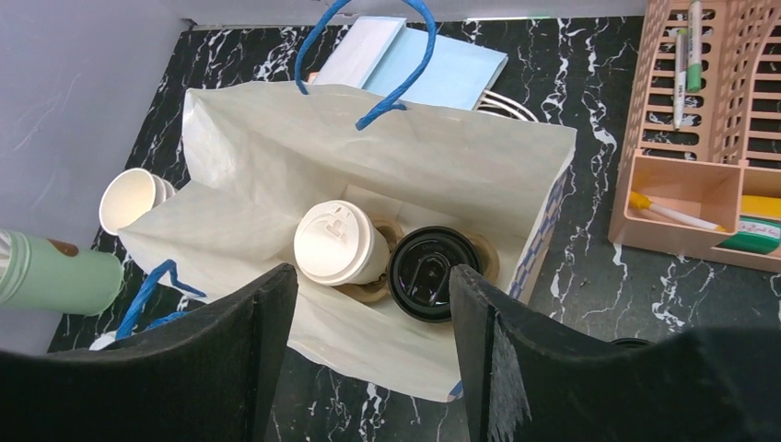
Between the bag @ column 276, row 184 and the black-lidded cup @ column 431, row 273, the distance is 0.170 meters.
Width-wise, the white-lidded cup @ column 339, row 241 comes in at 0.099 meters.
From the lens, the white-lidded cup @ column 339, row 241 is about 0.401 meters away.
